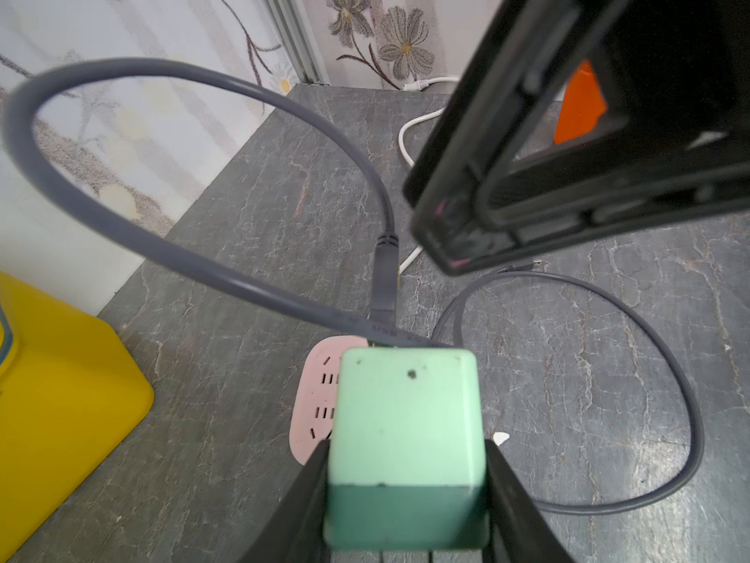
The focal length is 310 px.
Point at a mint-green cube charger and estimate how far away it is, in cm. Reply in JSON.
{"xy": [407, 466], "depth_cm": 7.3}
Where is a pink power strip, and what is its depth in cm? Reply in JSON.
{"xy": [317, 391], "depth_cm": 25.9}
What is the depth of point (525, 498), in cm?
7.0
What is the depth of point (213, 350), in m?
0.327
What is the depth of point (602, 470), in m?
0.227
